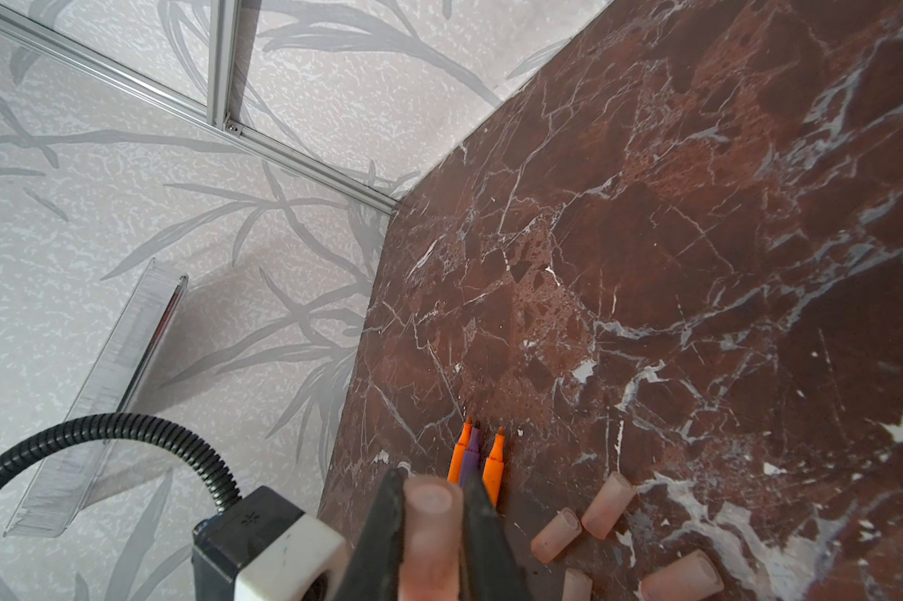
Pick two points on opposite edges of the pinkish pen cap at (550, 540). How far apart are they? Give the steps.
Actual size ≈ 4.0 cm
Opposite edges: (535, 556), (576, 516)
Size in pixels = √((576 - 535)² + (556 - 516)²) = 57 px
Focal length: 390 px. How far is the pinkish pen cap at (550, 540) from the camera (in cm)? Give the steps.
Depth = focal length × actual size / size in pixels = 390 × 4.0 / 57 = 27.4 cm
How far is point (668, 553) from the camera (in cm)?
20.7
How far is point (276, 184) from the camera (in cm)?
82.6
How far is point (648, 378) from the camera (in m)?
0.247
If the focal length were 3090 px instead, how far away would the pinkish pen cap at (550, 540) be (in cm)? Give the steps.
Depth = focal length × actual size / size in pixels = 3090 × 4.0 / 57 = 216.8 cm
